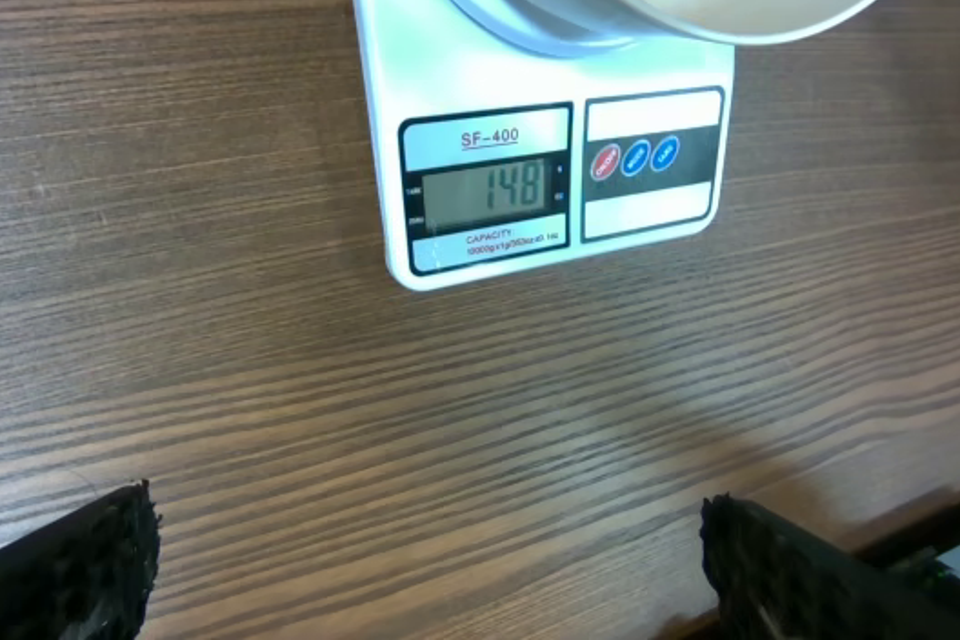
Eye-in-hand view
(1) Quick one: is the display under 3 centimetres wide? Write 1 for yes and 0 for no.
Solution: 1
